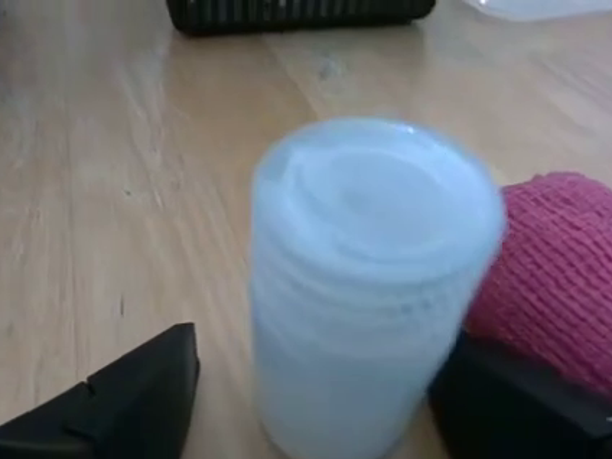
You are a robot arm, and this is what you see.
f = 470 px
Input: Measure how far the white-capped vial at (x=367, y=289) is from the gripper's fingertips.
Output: Close to 4.7 centimeters.
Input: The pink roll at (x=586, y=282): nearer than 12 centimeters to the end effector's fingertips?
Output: yes
